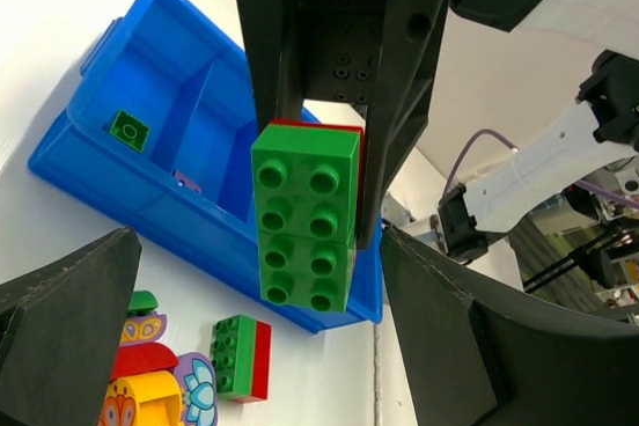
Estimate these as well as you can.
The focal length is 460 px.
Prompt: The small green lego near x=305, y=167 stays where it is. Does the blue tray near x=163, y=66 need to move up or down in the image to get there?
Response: Down.

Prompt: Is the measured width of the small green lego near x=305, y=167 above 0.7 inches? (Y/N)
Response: Y.

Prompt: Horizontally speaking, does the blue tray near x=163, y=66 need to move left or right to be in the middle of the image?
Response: Right.

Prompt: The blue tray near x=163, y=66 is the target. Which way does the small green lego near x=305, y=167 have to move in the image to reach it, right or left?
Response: Left.

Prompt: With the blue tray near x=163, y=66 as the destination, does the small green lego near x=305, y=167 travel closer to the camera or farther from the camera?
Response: Farther.

